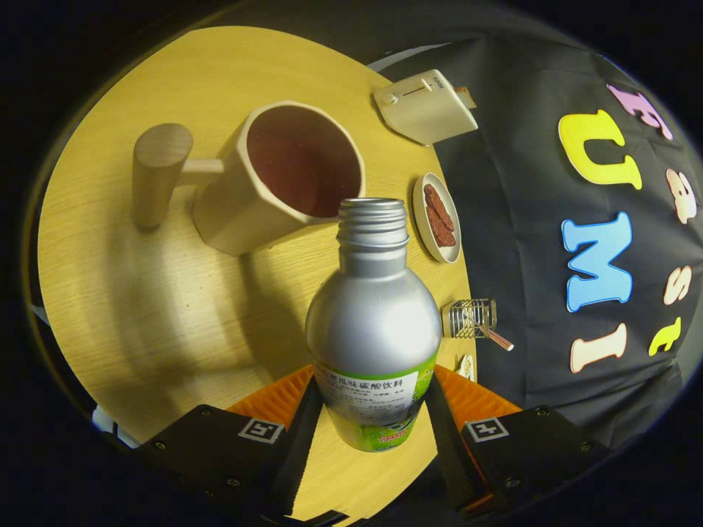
Which sits closer to the camera, the open silver aluminium bottle @ column 373, row 322 or the surface at column 267, row 315, in this frame? The open silver aluminium bottle @ column 373, row 322.
Between the surface at column 577, row 218 and the open silver aluminium bottle @ column 373, row 322, what's the distance (inches)? 30.8 inches.
I want to know how far the surface at column 262, row 396 is from the camera. Measure in inches. 3.9 inches.
Depth estimate for the surface at column 577, row 218, please. Measure in inches. 18.2 inches.
Estimate the distance from the camera to the surface at column 244, row 328. Measure in inches. 7.9 inches.
So how far away from us is the surface at column 475, row 297 in this picture (inches)? 27.8 inches.
Which one is more in the foreground, the surface at column 242, row 285 or the surface at column 171, row 306? The surface at column 171, row 306.
